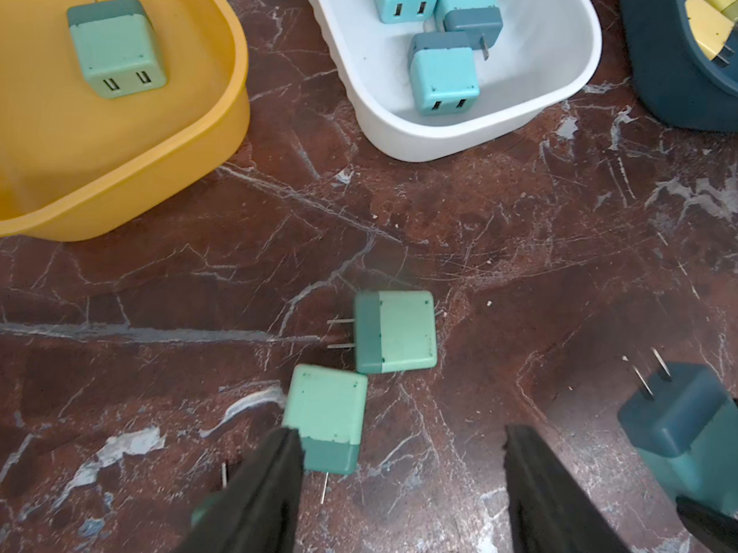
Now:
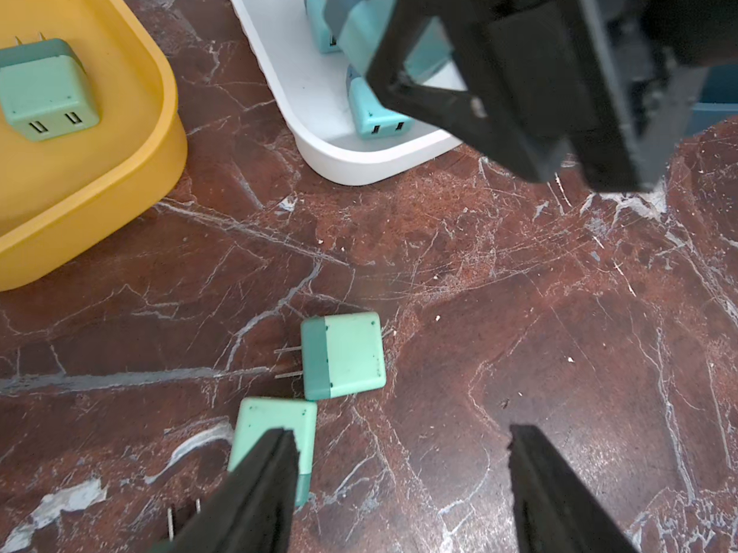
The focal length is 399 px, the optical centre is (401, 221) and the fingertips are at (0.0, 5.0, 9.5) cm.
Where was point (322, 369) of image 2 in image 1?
[374, 344]
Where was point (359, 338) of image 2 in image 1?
[412, 315]
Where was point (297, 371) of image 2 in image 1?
[348, 343]
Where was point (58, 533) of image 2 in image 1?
[120, 474]
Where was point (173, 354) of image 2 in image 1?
[230, 315]
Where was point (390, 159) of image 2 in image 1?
[450, 137]
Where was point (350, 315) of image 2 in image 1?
[404, 292]
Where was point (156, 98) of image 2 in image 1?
[224, 61]
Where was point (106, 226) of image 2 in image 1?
[173, 185]
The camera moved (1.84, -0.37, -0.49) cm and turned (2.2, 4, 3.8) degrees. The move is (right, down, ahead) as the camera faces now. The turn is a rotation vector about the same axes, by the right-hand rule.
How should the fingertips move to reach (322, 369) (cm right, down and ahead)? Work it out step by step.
Same point in image 1: (374, 344)
Lens distortion: small
With the camera's turn undone = (374, 344) rotated by (-2.2, -4, -3.8) degrees = (354, 364)
Shift in x = 354 − 322 = 32 px
Pixels from centre = 354 − 401 = -47 px
Depth = (focal length × move right − pixels from centre × move ahead) ÷ shift = (399 × 1.84 − (-47) × (-0.49)) ÷ 32 = (734.16 − 23.03) ÷ 32 = 711.13 ÷ 32 = 22.2 cm
Right of the camera ≈ -4.4 cm
Down from the camera ≈ 7.7 cm
From the fingertips = (right, down, depth) − fingertips = (-4.4, 7.7, 22.2) − (0.0, 5.0, 9.5) = (-4.4, 2.7, 12.7) cm
Would the fingertips close on that exact spot? no
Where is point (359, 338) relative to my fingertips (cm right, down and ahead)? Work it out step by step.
Same point in image 1: (412, 315)
Lens distortion: small
With the camera's turn undone = (412, 315) rotated by (-2.2, -4, -3.8) degrees = (391, 331)
Shift in x = 391 − 359 = 32 px
Pixels from centre = 391 − 401 = -10 px
Depth = (focal length × move right − pixels from centre × move ahead) ÷ shift = (399 × 1.84 − (-10) × (-0.49)) ÷ 32 = (734.16 − 4.9) ÷ 32 = 729.26 ÷ 32 = 22.8 cm
Right of the camera ≈ -2.5 cm
Down from the camera ≈ 6.2 cm
From the fingertips = (right, down, depth) − fingertips = (-2.5, 6.2, 22.8) − (0.0, 5.0, 9.5) = (-2.5, 1.2, 13.3) cm
Would the fingertips close on that exact spot? no
